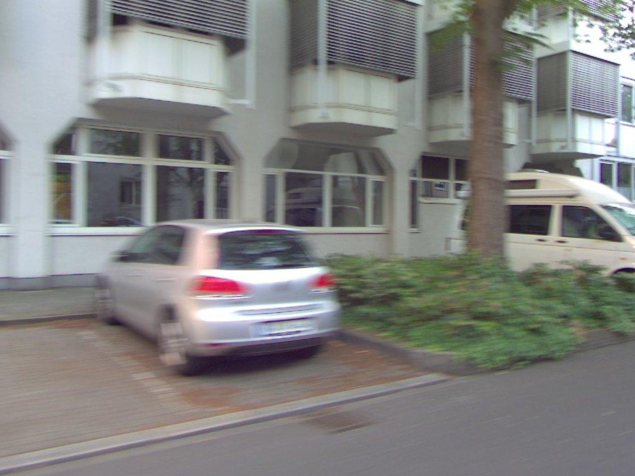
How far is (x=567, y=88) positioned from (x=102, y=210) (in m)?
15.8

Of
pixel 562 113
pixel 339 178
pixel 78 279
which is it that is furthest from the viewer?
pixel 562 113

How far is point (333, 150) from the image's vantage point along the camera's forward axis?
15974 millimetres

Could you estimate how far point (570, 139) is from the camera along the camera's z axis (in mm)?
17933

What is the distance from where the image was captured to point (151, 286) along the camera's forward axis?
5.60 meters

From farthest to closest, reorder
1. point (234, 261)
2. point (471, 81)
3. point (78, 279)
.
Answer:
point (78, 279)
point (471, 81)
point (234, 261)

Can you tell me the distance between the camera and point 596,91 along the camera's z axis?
18.5 meters

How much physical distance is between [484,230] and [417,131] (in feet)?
26.6

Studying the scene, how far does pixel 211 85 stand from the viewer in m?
10.1

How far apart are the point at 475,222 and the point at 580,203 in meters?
4.05

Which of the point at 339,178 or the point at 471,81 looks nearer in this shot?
the point at 471,81

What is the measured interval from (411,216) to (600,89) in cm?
821

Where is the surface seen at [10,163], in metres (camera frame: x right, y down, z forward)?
(-5.48, -1.28, 9.07)

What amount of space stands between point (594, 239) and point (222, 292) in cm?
801

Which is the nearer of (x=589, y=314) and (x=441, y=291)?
(x=441, y=291)

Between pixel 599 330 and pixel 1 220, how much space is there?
938 centimetres

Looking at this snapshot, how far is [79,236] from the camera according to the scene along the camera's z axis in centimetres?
992

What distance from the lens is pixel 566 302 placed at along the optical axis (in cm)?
742

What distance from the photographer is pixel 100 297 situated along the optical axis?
24.4 ft

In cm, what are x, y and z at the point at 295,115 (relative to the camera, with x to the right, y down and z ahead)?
(-52, -267, 1234)

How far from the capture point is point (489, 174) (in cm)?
777

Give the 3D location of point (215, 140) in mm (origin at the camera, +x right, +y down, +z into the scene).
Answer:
(-2582, -2349, 13469)
